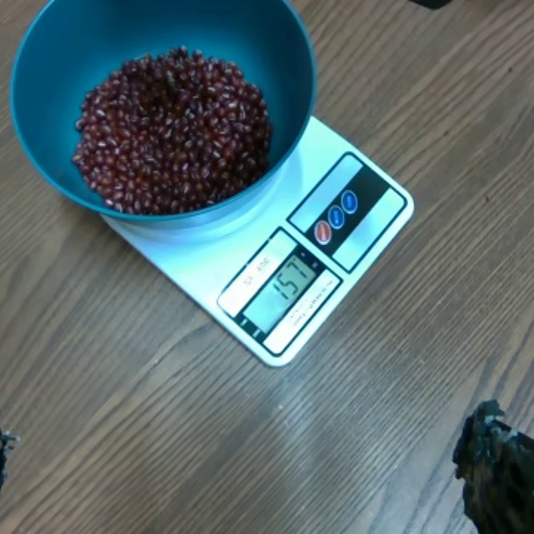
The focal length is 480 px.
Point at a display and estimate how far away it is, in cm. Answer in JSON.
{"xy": [287, 287], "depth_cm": 31.4}
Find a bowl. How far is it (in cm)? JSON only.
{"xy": [89, 34], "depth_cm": 30.2}
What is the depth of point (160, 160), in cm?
29.6
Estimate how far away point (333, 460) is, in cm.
30.3
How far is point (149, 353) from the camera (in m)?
0.324
